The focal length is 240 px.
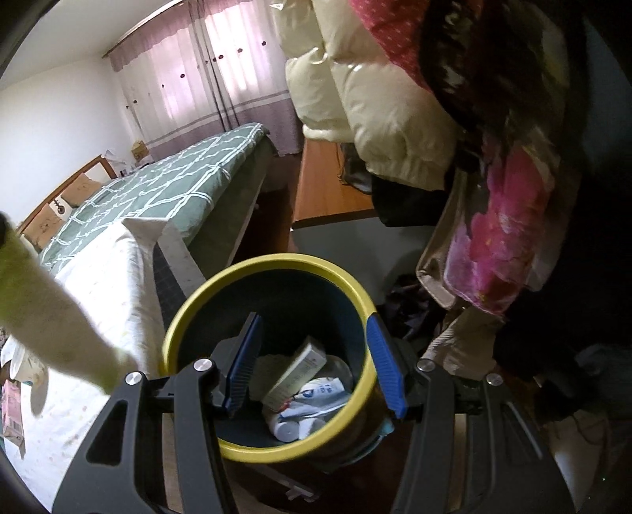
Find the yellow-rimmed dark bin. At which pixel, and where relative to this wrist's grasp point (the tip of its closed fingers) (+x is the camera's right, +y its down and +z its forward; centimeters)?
(198, 305), offset (-14.8, 2.2, 15.1)

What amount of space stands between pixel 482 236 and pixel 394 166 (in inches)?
4.04

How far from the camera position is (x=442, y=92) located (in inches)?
4.60

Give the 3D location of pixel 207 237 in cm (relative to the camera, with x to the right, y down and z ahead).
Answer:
(-45.2, -9.0, 96.7)

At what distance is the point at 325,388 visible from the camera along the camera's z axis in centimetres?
28.7

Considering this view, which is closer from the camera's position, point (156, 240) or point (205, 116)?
point (156, 240)

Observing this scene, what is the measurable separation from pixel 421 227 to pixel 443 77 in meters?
0.51

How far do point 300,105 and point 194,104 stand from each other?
3018 millimetres

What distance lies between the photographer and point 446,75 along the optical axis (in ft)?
0.34

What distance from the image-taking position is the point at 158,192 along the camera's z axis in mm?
1138

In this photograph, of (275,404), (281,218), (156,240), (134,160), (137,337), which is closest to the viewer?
(137,337)

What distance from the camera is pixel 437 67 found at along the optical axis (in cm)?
10.2

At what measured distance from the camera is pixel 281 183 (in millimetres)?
2306

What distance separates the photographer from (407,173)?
0.21 meters

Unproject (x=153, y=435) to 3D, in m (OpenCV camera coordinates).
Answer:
(-0.049, 0.054, 0.047)

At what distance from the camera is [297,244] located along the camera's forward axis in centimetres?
63.4

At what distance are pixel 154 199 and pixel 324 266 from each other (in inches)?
48.06

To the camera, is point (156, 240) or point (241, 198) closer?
point (156, 240)
